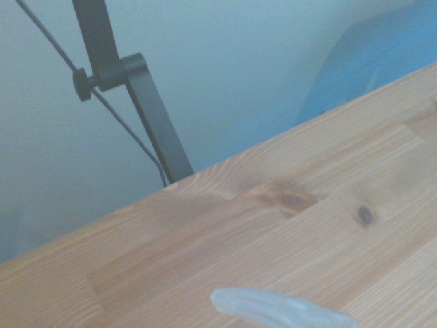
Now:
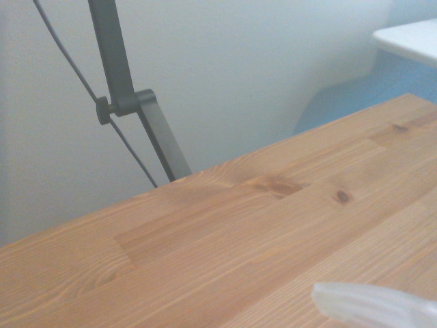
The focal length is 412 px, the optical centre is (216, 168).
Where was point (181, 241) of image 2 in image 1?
[166, 282]
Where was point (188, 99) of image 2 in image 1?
[193, 44]
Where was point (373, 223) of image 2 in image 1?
[398, 258]
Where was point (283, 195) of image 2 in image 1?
[292, 213]
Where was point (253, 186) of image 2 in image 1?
[258, 198]
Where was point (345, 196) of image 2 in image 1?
[369, 215]
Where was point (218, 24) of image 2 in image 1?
out of view
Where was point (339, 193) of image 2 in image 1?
[361, 209]
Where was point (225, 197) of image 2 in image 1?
[223, 214]
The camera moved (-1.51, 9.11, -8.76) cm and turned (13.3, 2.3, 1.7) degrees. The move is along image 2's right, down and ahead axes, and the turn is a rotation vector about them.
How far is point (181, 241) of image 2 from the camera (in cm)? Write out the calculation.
In image 1: (166, 282)
Lens distortion: small
With the camera's turn undone = (166, 282) rotated by (-13.3, -2.3, -1.7) degrees = (148, 397)
Disparity in y = 397 - 241 = 156 px
Pixels from centre = 397 - 168 = 229 px
Depth = (focal length * move down - pixels from centre * move ahead) / disparity = (412 * 9.11 - 229 * (-8.76)) / 156 = (3753.32 - (-2006.04)) / 156 = 5759.36 / 156 = 36.9 cm
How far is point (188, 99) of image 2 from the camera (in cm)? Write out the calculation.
In image 1: (193, 44)
Lens distortion: small
With the camera's turn undone = (193, 44) rotated by (-13.3, -2.3, -1.7) degrees = (175, 144)
Disparity in y = 144 - 99 = 45 px
Pixels from centre = 144 - 168 = -24 px
Depth = (focal length * move down - pixels from centre * move ahead) / disparity = (412 * 9.11 - (-24) * (-8.76)) / 45 = (3753.32 - 210.24) / 45 = 3543.08 / 45 = 78.7 cm
